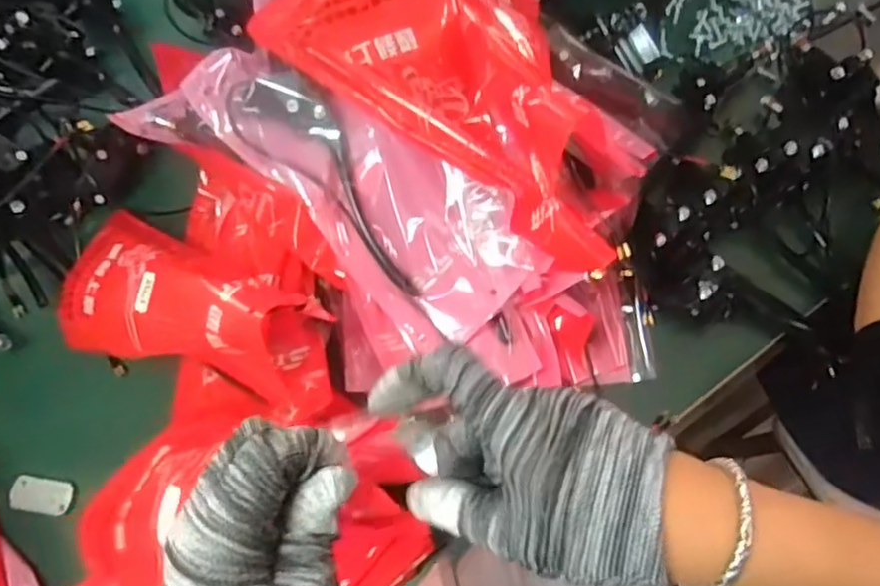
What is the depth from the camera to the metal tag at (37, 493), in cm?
59.3
